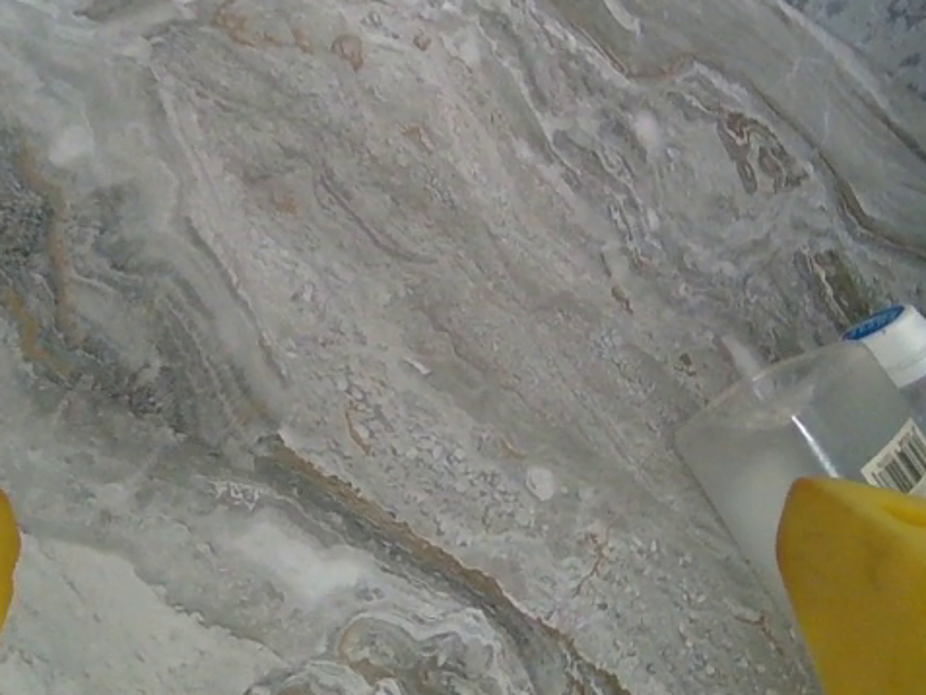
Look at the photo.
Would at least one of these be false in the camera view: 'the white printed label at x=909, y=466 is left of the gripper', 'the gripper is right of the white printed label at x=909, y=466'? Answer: Yes.
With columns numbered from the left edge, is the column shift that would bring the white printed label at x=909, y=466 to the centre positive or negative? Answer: Negative.
